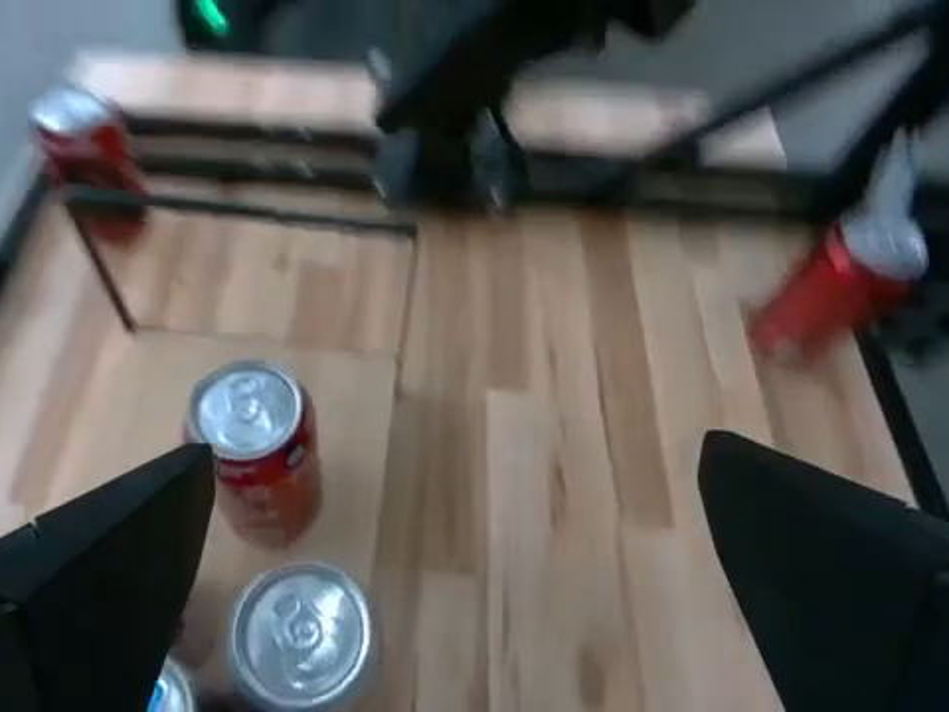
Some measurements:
[request] Suppose a sheet of paper hides the photo's left half. Would most of the red can at (250, 414) be hidden?
[reply] Yes
[request] Of the two upright gridlines in a rule-of-thirds overlay, which one, left or right, is closer to the silver can at (303, 649)?
[reply] Left
[request] If this photo were flipped upside down, would the red can at (250, 414) appear above the silver can at (303, 649)?
[reply] No
